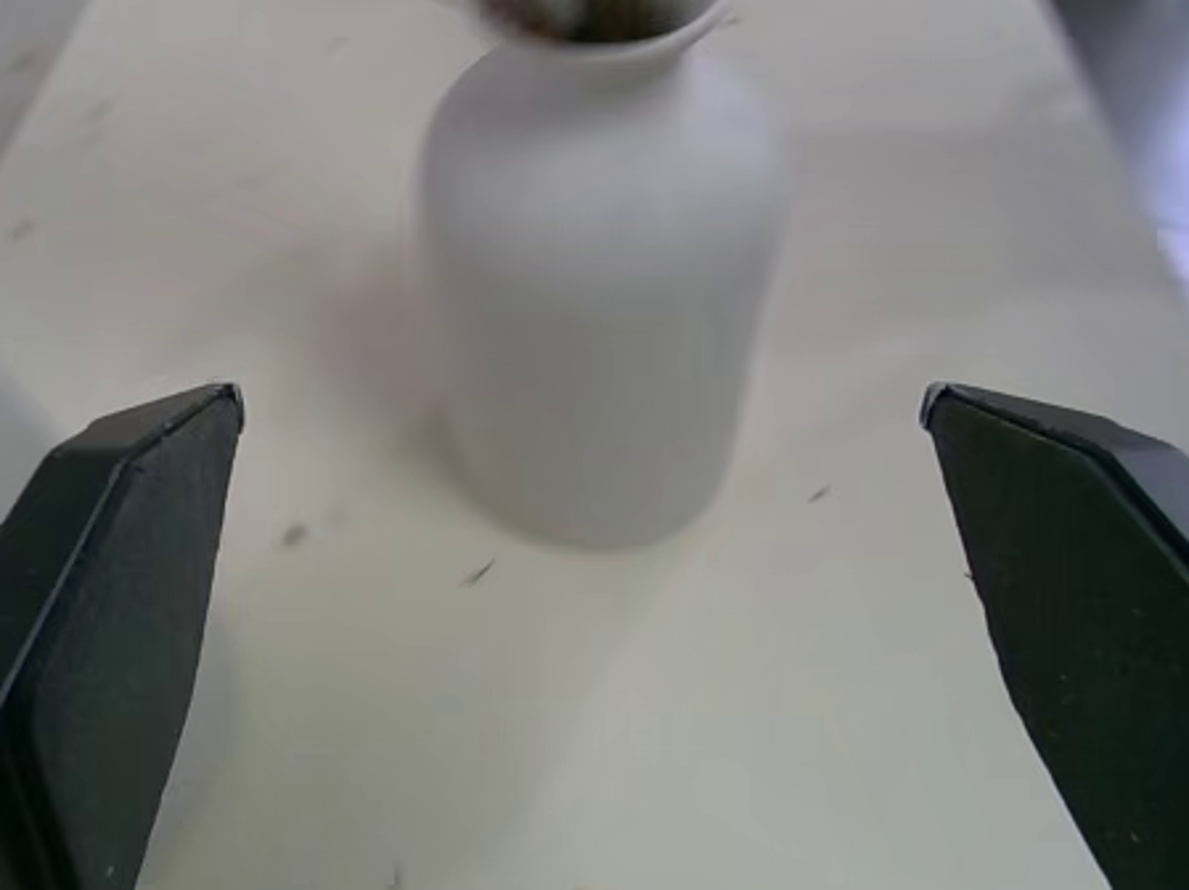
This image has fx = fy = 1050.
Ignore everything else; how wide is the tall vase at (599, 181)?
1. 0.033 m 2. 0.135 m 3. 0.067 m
3
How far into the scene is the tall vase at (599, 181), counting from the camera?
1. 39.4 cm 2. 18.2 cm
2
